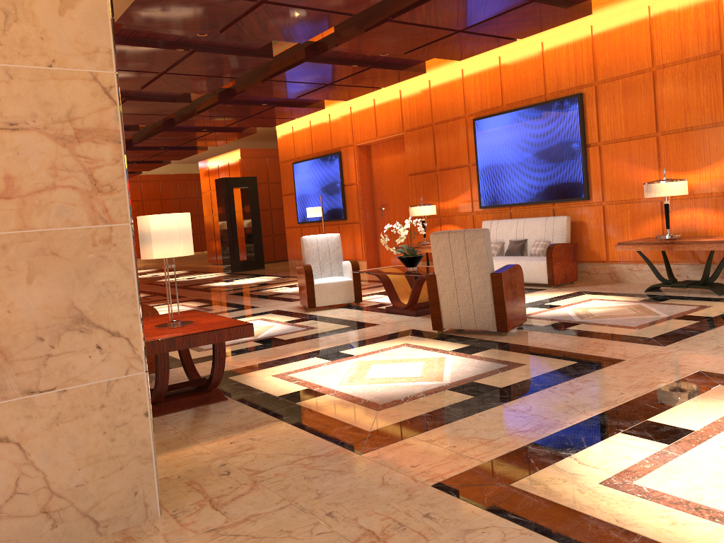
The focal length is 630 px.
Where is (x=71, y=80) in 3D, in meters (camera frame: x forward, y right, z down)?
(2.37, -1.10, -0.63)

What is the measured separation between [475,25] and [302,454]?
5.85 m

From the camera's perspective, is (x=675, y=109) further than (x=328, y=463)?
Yes

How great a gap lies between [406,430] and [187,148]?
46.9 feet

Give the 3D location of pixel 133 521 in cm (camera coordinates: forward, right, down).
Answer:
(248, -90, 109)

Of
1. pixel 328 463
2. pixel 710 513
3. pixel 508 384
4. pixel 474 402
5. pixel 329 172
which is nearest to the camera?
pixel 710 513

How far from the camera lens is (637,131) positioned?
7936 millimetres

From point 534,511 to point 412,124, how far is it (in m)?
9.59

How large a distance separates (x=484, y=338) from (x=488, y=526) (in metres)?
3.32

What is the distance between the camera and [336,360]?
202 inches

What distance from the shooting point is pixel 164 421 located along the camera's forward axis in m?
3.85

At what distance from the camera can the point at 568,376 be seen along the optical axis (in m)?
4.08

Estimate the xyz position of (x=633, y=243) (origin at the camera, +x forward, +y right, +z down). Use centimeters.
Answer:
(721, 313, -3)

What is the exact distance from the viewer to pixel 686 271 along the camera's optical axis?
7.65 metres

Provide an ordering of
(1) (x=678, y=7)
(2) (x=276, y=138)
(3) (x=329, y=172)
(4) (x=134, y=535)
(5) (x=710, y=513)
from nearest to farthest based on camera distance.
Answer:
1. (5) (x=710, y=513)
2. (4) (x=134, y=535)
3. (1) (x=678, y=7)
4. (3) (x=329, y=172)
5. (2) (x=276, y=138)

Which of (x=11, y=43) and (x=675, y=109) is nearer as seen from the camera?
(x=11, y=43)

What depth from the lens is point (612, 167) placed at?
8.26 metres

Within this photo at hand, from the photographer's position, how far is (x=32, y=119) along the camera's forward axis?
2.29 m

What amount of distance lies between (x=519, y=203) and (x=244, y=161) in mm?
11157

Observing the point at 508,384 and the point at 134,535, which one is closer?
the point at 134,535

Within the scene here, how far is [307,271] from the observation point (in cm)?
803

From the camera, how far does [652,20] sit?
7668 mm

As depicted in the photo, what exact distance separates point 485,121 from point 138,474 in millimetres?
8422
